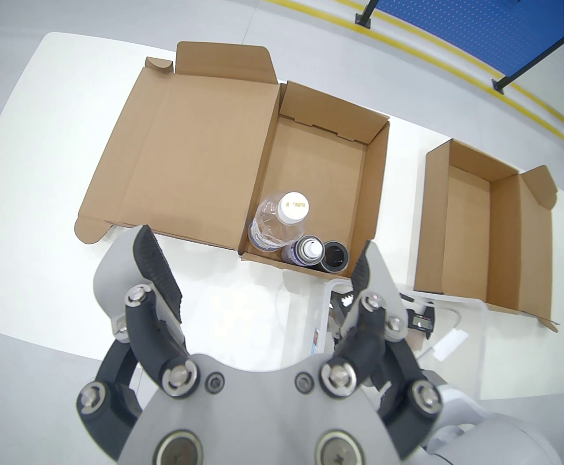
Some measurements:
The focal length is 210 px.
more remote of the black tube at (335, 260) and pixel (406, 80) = pixel (406, 80)
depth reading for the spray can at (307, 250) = 29.9 cm
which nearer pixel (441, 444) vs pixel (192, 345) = pixel (441, 444)
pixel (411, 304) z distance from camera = 41.4 cm
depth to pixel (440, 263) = 37.0 cm
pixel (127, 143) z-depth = 35.7 cm
